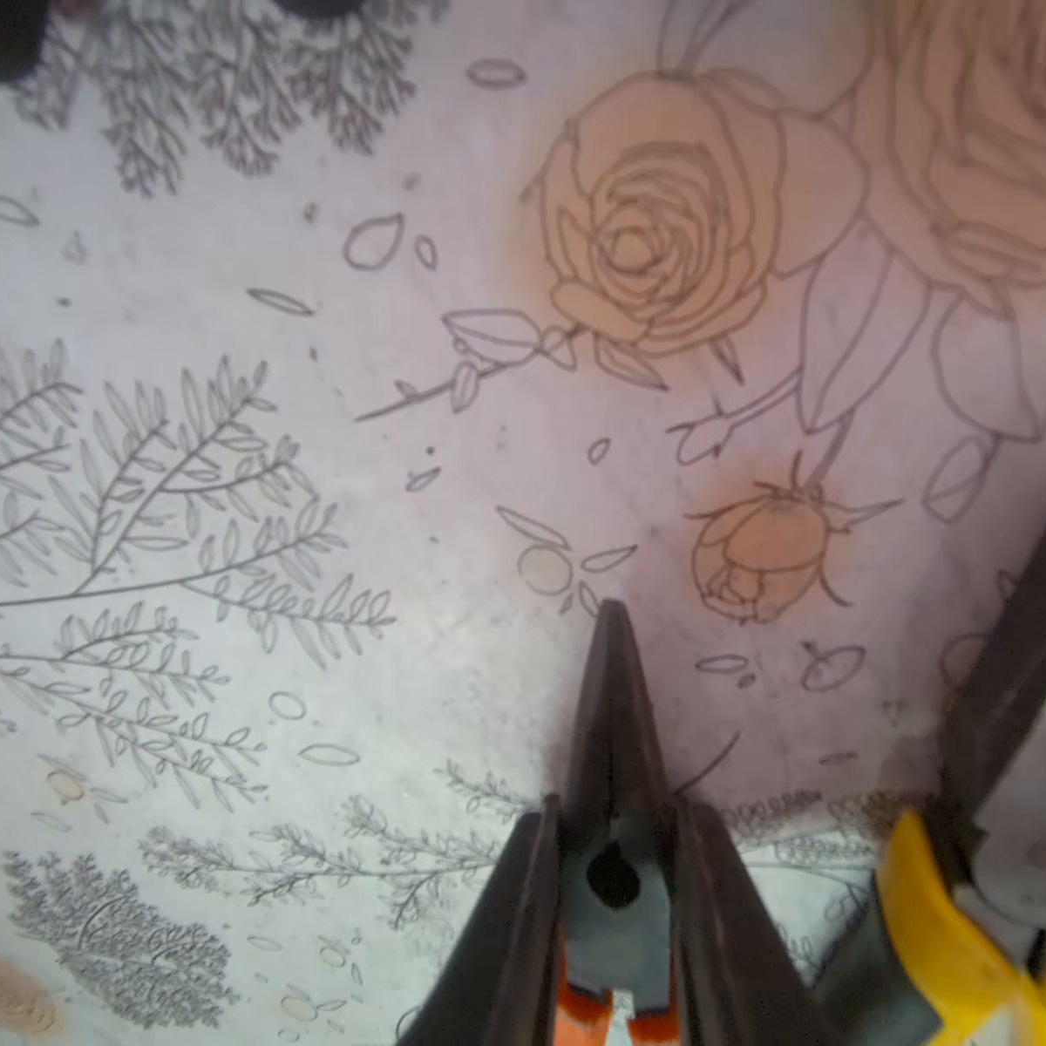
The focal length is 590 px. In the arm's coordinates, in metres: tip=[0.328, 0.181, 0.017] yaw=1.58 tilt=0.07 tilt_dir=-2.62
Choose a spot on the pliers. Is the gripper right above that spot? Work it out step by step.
Pliers: pixel (620, 902)
Where the gripper would land: (613, 848)
Gap right in the picture: about 0.001 m
Gap up in the picture: about -0.002 m
Picture right, in the arm's axes = (cos(yaw), sin(yaw)) = (cos(1.58), sin(1.58)) = (-0.009, 1.000)
Picture up, in the arm's axes = (-sin(yaw), cos(yaw)) = (-1.000, -0.009)
Move = gap right * picture right + gap up * picture up = 0.001 * (-0.009, 1.000) + (-0.002) * (-1.000, -0.009) = (0.002, 0.001) m
New position = tip + move = (0.328, 0.181) + (0.002, 0.001) = (0.330, 0.182) m
Length of the move = sqrt(0.002^2 + 0.001^2) = 0.002 m
Lined up (within 0.02 m)? 0.002 < 0.02, so yes
